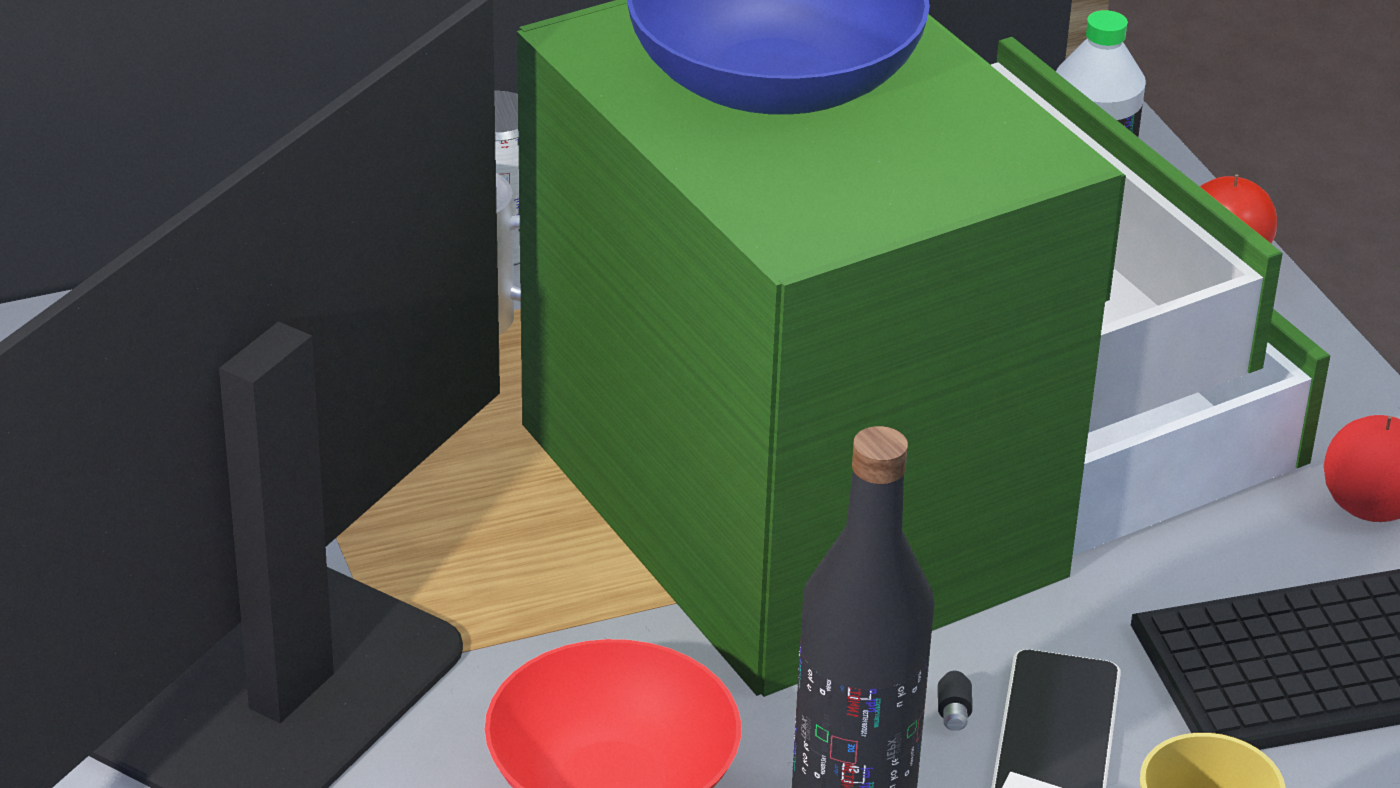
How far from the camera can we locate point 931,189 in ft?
6.185

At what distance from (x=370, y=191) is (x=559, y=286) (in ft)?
0.770

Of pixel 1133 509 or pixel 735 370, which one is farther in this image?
pixel 1133 509

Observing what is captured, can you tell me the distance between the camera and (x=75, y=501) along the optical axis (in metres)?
1.727

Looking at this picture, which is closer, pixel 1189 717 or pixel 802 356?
pixel 802 356

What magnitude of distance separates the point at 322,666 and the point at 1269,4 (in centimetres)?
284.2

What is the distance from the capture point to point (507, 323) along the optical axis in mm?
2303

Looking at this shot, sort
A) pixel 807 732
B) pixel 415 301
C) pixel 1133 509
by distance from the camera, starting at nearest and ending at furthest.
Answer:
1. pixel 807 732
2. pixel 415 301
3. pixel 1133 509

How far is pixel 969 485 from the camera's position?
1.991 m

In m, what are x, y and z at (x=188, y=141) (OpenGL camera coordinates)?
(-0.401, 0.198, -2.441)

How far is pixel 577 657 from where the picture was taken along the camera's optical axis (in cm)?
196.6

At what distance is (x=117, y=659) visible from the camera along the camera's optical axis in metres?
1.819

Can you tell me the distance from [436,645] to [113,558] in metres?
0.298

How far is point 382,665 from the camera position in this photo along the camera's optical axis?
200.1cm

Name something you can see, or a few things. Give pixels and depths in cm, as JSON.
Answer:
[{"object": "bottle", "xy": [865, 638], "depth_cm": 176.9}]

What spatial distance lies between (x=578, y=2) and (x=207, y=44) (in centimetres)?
30.4

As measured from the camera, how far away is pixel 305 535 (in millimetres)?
1902

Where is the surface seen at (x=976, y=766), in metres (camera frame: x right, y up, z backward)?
(0.174, -0.234, -1.957)
